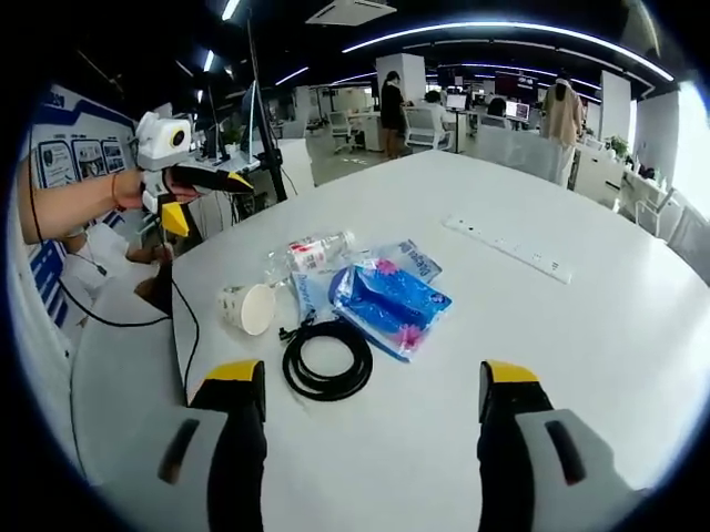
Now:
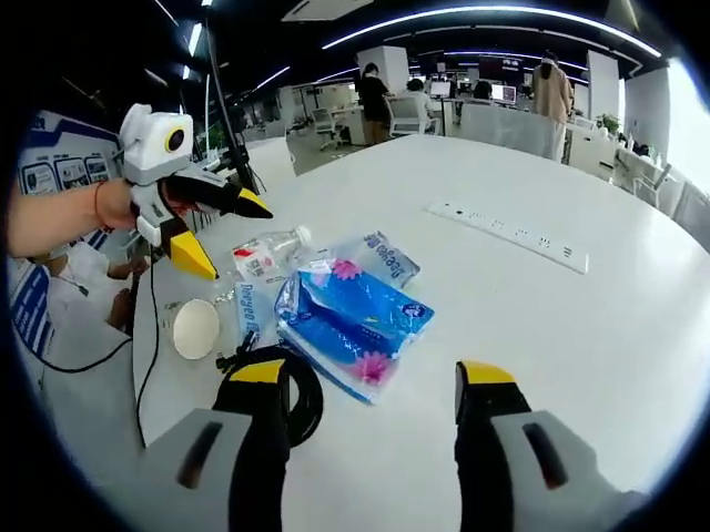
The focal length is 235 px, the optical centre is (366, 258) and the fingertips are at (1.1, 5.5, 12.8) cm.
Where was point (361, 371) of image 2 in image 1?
[401, 338]
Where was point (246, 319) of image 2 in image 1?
[305, 301]
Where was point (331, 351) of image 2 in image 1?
[378, 325]
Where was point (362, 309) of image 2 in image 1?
[403, 295]
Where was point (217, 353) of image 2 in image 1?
[279, 327]
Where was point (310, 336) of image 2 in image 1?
[362, 314]
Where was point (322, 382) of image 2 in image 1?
[371, 348]
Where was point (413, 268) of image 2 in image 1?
[437, 269]
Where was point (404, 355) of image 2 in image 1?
[433, 328]
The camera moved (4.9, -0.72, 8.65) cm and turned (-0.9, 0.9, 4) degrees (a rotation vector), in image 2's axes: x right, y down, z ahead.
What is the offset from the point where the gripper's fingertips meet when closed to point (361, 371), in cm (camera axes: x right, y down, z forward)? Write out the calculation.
Match in image 1: (401, 338)
Lens distortion: too large to triangulate
Depth by eye ≈ 18.2 cm
Right of the camera ≈ -0.5 cm
Down from the camera ≈ 9.6 cm
From the fingertips = (right, down, depth) − fingertips = (-0.5, 9.6, 18.2) − (1.1, 5.5, 12.8) = (-1.6, 4.1, 5.4) cm
Between the fingers? no
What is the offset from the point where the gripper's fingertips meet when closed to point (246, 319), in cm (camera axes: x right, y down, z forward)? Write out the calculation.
Match in image 1: (305, 301)
Lens distortion: too large to triangulate
Depth by eye ≈ 23.9 cm
Right of the camera ≈ -13.8 cm
Down from the camera ≈ 7.1 cm
From the fingertips = (right, down, depth) − fingertips = (-13.8, 7.1, 23.9) − (1.1, 5.5, 12.8) = (-14.9, 1.6, 11.1) cm
Between the fingers? no
